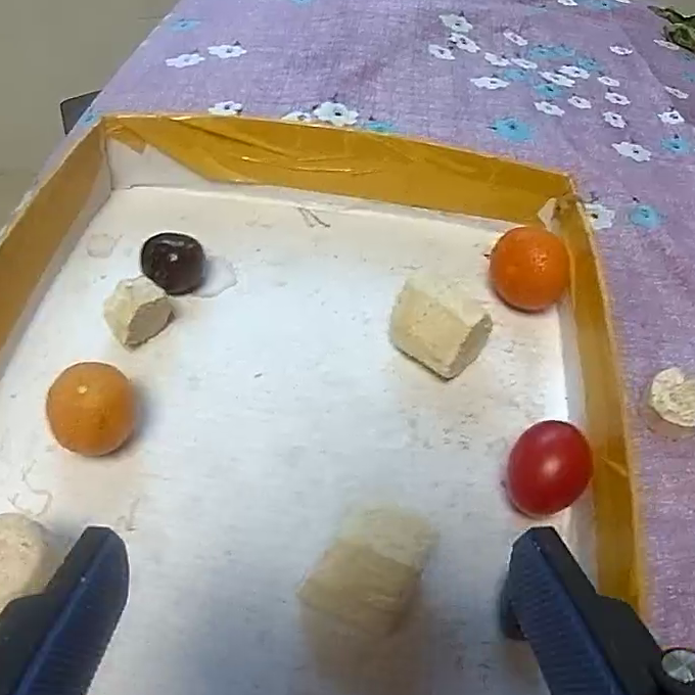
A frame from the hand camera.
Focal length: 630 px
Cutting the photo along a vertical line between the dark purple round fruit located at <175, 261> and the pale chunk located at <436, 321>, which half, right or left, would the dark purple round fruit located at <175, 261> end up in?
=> Left.
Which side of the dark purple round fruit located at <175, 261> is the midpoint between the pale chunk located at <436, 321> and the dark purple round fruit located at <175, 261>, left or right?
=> Right.
